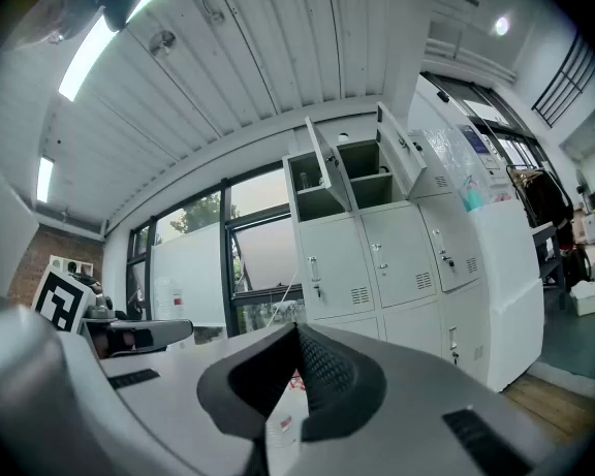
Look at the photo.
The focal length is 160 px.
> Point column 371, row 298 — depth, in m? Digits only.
0.604
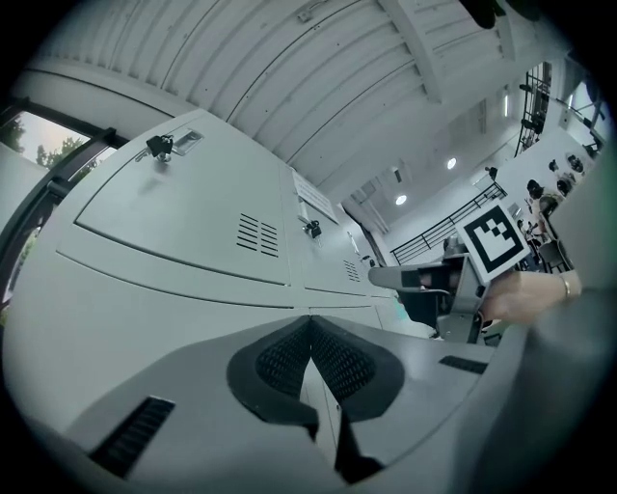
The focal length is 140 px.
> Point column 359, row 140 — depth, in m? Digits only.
1.402
